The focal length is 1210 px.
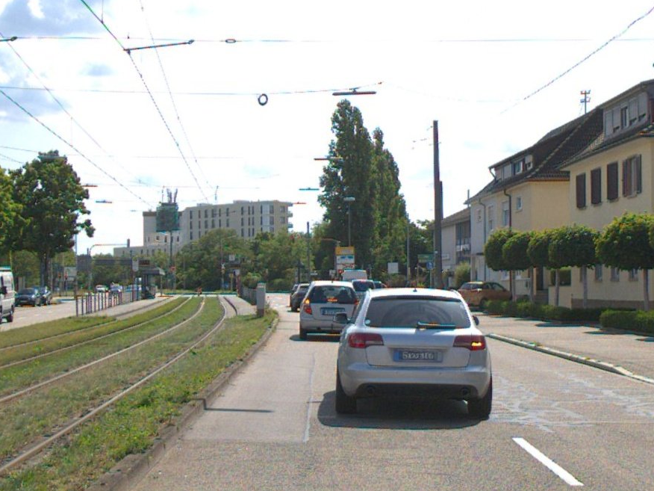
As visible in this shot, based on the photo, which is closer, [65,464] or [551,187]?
[65,464]

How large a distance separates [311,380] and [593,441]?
7.71 m

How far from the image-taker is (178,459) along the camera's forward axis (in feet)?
34.2

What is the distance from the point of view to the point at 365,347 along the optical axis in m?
13.3

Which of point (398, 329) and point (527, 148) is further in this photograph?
point (527, 148)

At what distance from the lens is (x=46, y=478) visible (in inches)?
357

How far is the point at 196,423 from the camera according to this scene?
1292 centimetres

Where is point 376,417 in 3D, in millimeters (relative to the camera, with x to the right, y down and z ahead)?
(572, 1879, 13754)

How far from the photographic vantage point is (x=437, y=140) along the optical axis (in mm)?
72608

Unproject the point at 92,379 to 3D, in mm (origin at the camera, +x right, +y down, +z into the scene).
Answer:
(-3731, 2024, 19210)

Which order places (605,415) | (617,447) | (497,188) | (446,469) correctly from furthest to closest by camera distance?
(497,188) > (605,415) > (617,447) > (446,469)

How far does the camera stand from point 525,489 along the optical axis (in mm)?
8980

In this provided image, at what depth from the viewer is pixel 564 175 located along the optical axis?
65.3 meters

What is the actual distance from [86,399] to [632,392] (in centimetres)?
784

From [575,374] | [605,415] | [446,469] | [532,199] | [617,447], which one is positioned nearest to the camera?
[446,469]

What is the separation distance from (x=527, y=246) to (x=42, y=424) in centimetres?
3968

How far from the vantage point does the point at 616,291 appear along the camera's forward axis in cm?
4936

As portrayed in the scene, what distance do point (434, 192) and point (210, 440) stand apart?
6160cm

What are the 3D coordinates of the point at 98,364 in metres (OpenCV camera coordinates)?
(-4.37, 2.16, 23.13)

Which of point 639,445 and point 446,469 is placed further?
point 639,445

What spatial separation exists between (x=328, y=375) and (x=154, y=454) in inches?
395

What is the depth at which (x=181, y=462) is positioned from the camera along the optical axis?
1038 cm

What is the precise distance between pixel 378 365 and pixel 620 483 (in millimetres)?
4116
